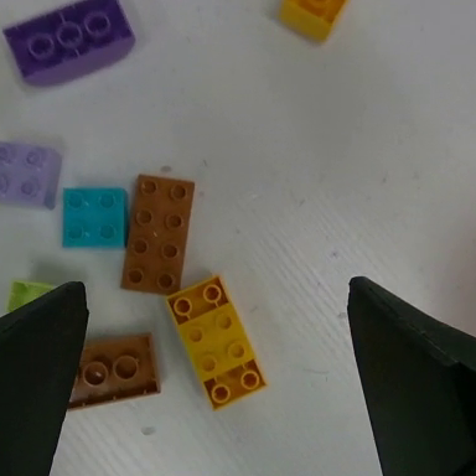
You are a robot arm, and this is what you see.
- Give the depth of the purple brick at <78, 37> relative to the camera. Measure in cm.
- around 26.1 cm
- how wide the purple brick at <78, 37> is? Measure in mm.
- around 35 mm
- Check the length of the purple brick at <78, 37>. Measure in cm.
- around 6.2 cm
